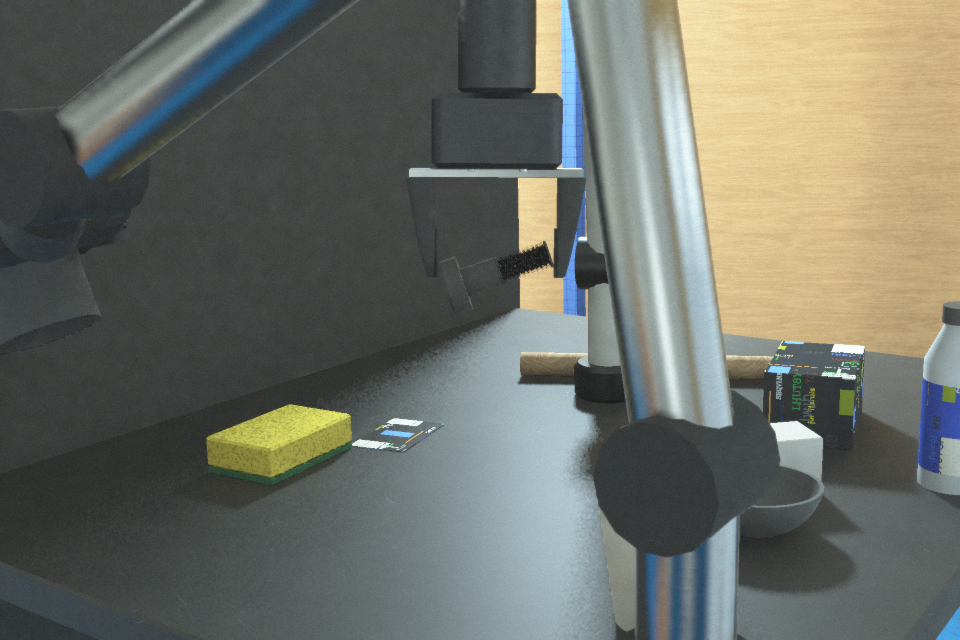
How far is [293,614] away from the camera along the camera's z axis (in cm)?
75.5

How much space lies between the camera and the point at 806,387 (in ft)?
3.400

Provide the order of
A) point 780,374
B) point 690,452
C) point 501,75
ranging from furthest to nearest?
1. point 780,374
2. point 501,75
3. point 690,452

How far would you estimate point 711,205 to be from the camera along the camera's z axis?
11.678ft

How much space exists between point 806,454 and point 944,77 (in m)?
2.802

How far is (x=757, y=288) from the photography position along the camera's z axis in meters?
3.596

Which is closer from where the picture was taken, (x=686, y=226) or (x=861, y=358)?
(x=686, y=226)

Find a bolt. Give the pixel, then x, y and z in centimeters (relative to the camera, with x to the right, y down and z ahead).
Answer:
(488, 274), at (0.6, -3.0, 80.7)

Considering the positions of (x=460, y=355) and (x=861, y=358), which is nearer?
(x=861, y=358)

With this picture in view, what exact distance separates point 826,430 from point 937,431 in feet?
0.409

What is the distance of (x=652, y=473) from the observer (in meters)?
0.568

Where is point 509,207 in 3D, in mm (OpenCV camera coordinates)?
(39, -150, 1606)

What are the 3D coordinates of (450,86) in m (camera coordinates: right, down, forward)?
(-0.036, -0.285, 1.475)

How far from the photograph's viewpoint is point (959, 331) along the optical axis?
913 millimetres

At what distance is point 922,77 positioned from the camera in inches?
134.22

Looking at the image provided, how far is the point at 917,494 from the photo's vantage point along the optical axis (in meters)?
0.930

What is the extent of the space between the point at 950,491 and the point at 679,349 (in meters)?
0.467

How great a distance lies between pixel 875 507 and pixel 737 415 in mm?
370

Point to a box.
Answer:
[817,389]
